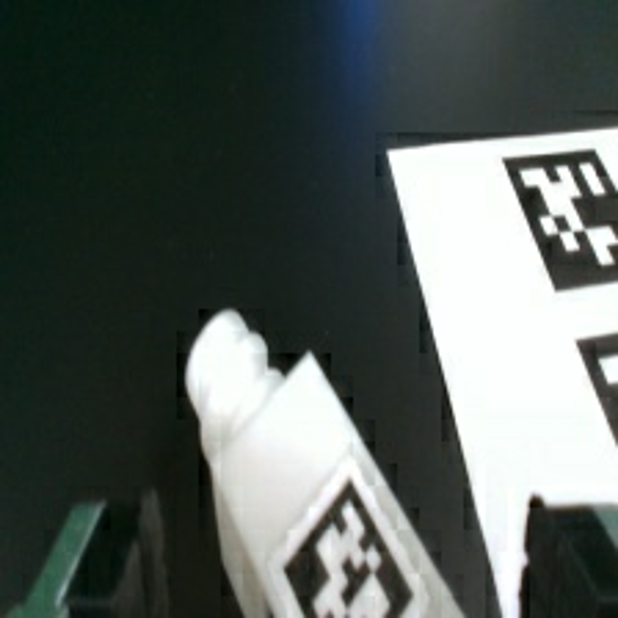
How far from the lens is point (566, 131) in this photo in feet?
0.704

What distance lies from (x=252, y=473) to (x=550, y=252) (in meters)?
0.141

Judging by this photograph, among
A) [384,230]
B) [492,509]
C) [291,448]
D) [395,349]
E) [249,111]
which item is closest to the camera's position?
[291,448]

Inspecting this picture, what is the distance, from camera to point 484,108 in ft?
0.718

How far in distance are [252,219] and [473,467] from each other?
9.9 cm

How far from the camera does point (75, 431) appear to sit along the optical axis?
5.39 inches

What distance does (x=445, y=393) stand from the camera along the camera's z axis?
14.9 cm

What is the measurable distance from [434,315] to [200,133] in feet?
0.376

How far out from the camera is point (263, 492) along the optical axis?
0.098m

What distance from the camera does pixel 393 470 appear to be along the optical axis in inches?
5.36

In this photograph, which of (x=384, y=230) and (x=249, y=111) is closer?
(x=384, y=230)

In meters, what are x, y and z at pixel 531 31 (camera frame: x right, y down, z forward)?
(0.125, -0.088, 0.252)

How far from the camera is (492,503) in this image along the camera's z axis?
0.438 ft

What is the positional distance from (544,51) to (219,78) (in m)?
0.179

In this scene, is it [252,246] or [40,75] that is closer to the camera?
[252,246]

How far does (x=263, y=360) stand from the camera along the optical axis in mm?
122

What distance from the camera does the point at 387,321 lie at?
0.161m

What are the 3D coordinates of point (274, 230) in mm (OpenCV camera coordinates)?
(-16, -17, 177)

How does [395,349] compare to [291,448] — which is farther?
[395,349]

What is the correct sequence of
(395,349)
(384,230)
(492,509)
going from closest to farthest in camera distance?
(492,509)
(395,349)
(384,230)

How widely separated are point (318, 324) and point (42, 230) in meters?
0.111

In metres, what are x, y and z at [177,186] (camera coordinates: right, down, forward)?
(-0.058, -0.028, 0.185)
